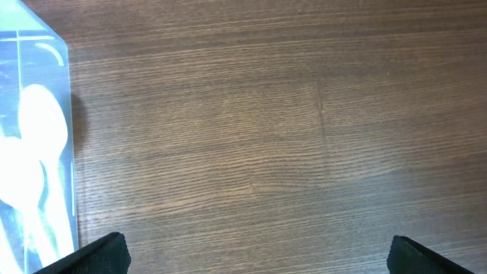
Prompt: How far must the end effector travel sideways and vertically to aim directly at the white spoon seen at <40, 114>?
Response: For a straight-on approach to the white spoon seen at <40, 114>, shift the end effector 18.2 centimeters left and 0.5 centimeters up.

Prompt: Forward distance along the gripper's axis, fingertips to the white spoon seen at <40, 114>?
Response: The axial distance from the jaws to the white spoon seen at <40, 114> is 14.0 centimeters.

